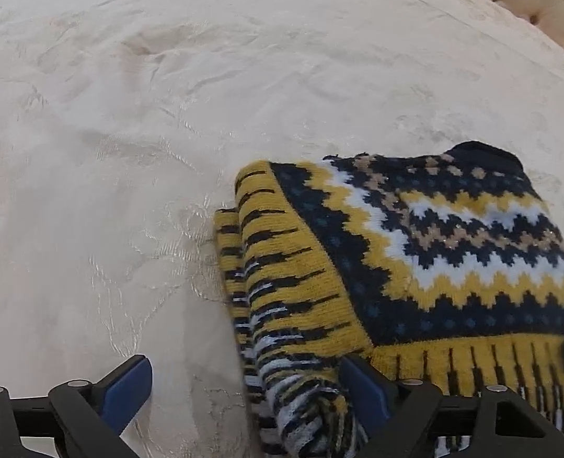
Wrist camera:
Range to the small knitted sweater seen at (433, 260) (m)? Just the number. 0.180
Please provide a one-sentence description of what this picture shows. A folded, patterned knitted item in mustard yellow, navy and white lies on a cream fabric surface.
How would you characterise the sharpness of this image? The image is somewhat soft, with fine details slightly blurred.
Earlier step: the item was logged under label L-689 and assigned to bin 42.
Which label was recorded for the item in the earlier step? Label L-689.
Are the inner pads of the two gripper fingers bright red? No, the inner pads are dark blue.
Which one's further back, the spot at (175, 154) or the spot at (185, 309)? spot at (175, 154)
